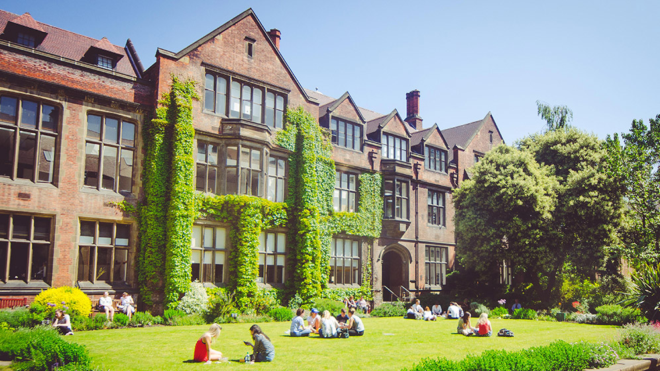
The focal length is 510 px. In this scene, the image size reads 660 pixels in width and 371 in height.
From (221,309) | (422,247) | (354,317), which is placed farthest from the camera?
(422,247)

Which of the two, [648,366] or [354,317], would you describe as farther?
[354,317]

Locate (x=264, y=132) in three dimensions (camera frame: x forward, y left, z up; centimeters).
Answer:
(2514, 322, 260)

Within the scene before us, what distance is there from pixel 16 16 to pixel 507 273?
111 feet

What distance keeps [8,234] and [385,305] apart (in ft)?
62.6

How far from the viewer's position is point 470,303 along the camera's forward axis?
30359mm

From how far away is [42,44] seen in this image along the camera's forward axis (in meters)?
22.8

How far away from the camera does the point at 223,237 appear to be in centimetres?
2422

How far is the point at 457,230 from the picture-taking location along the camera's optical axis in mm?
31500

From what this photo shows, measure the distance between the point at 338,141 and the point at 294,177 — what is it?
4.56m

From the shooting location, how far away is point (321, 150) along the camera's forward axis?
28.6m

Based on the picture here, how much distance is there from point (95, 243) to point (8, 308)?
397cm

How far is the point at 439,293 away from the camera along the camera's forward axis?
3281 cm

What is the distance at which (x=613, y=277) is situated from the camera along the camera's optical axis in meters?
30.9

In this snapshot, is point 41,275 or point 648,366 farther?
point 41,275

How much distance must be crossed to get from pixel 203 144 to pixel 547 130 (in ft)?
109

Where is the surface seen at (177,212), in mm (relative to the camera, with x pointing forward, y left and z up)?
(21875, 6564, -1153)

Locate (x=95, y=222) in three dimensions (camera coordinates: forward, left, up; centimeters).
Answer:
(2083, 961, -153)

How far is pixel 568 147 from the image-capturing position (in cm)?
3131

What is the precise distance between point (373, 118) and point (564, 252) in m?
15.8

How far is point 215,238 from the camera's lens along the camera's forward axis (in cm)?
2391

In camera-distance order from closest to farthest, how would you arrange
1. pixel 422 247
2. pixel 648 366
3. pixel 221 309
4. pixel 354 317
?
pixel 648 366
pixel 354 317
pixel 221 309
pixel 422 247

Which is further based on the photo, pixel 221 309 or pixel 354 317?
pixel 221 309
